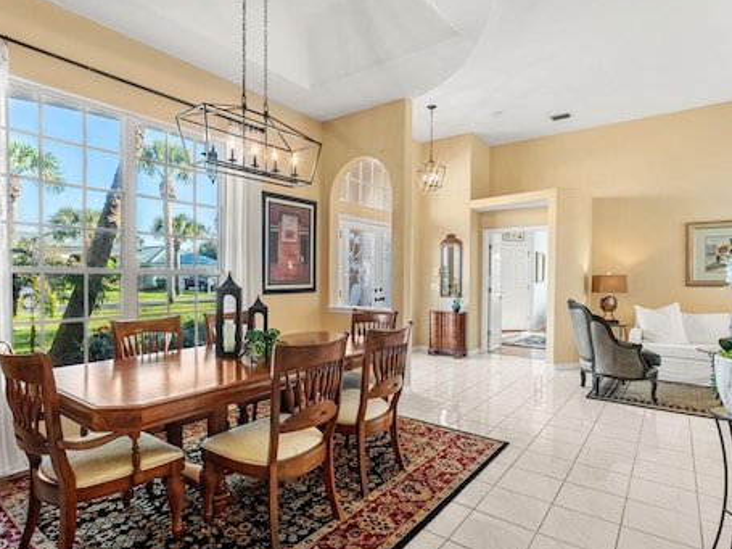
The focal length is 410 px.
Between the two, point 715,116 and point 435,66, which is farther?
point 715,116

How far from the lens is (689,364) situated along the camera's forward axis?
16.8 feet

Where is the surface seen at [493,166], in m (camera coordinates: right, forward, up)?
(2.30, 7.47, 1.95)

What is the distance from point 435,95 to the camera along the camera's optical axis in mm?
5282

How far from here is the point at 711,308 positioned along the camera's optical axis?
224 inches

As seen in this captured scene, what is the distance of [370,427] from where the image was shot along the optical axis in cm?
255

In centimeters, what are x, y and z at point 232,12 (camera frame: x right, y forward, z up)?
(-110, 337, 216)

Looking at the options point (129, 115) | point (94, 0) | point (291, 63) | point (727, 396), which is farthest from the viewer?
point (291, 63)

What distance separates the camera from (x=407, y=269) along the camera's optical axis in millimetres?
4530

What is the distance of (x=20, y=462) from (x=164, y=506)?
1.22 m

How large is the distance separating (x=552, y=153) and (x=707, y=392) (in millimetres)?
4027

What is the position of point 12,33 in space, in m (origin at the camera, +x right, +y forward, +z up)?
(-2.37, 2.70, 1.61)

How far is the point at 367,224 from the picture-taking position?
664 cm

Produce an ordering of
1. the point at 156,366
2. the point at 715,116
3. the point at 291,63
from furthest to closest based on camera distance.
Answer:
1. the point at 715,116
2. the point at 291,63
3. the point at 156,366

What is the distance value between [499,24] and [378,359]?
3.30 meters

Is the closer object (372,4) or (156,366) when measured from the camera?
(156,366)

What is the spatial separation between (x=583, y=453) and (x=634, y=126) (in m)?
5.28

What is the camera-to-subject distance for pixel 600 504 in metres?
2.40

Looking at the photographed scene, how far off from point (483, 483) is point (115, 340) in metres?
2.59

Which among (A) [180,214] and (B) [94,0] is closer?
(B) [94,0]

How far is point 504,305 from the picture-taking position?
361 inches

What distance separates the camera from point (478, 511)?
91.5 inches

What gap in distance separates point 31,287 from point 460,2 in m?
3.70
